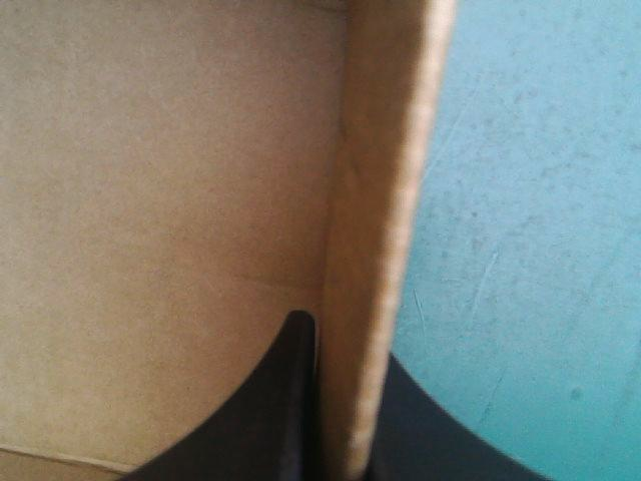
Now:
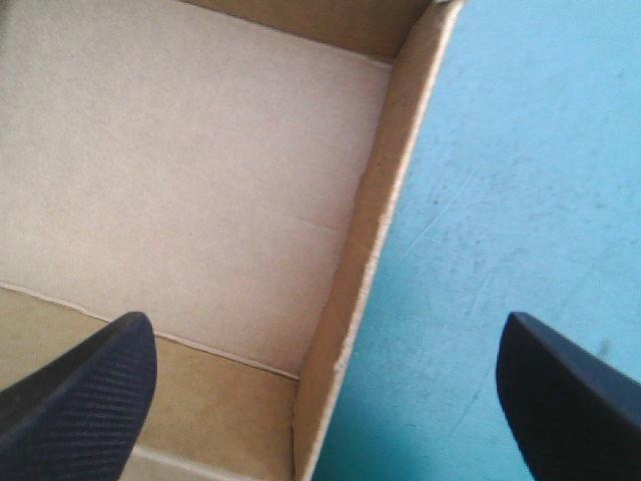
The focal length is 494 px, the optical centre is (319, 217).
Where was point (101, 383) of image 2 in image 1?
on the gripper
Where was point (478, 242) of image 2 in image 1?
[475, 213]
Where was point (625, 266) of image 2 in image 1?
out of view
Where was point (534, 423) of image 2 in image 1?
on the gripper
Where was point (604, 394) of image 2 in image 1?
on the gripper
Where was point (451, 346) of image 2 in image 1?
[450, 352]
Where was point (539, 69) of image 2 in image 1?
out of view
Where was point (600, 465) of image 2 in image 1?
on the gripper
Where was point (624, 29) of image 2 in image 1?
out of view
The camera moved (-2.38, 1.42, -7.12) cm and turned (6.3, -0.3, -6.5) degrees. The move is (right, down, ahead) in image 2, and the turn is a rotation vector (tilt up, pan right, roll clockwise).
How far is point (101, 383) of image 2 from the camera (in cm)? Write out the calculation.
Same point in image 1: it moves with the camera, so can't triangulate
Depth ~ 9.6 cm
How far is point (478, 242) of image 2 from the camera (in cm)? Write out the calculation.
Same point in image 1: (475, 213)
Lens distortion: small
Without the rotation = (475, 213) rotated by (-6.3, 0.3, 6.5) degrees = (475, 285)
Shift in y = 285 - 242 = 43 px
Pixels from centre = 285 - 217 = 68 px
Depth = (focal length * move down - pixels from centre * move ahead) / shift = (494 * 1.42 - 68 * (-7.12)) / 43 = (701.48 - (-484.16)) / 43 = 1185.64 / 43 = 27.6 cm
